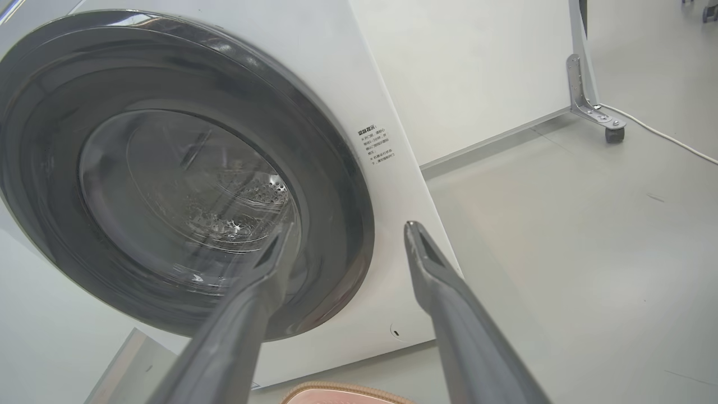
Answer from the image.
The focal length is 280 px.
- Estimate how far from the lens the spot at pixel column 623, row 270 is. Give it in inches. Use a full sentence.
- From the viewpoint of this photo, the spot at pixel column 623, row 270 is 20.6 inches away.
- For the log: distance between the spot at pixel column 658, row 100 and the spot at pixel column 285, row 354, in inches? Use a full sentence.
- The distance from the spot at pixel column 658, row 100 to the spot at pixel column 285, row 354 is 52.2 inches.
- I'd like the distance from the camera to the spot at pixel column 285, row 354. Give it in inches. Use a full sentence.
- The camera is separated from the spot at pixel column 285, row 354 by 22.6 inches.
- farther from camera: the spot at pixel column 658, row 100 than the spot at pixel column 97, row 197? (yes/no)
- yes
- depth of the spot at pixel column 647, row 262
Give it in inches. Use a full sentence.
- The z-distance from the camera to the spot at pixel column 647, row 262 is 20.1 inches.
